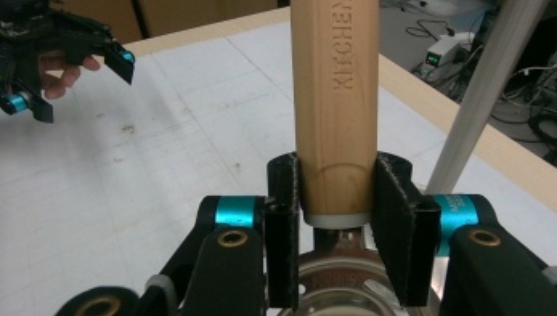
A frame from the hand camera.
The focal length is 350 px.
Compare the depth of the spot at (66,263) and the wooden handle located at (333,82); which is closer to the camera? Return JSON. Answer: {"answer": "wooden handle located at (333,82)"}
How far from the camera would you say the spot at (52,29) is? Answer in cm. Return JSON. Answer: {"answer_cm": 36.4}
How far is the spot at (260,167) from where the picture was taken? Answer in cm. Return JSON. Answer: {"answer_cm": 39.2}
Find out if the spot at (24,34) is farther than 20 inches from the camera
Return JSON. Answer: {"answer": false}
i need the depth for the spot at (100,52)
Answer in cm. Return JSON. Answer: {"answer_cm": 39.2}
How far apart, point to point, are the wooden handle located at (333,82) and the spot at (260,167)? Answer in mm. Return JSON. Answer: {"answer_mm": 312}
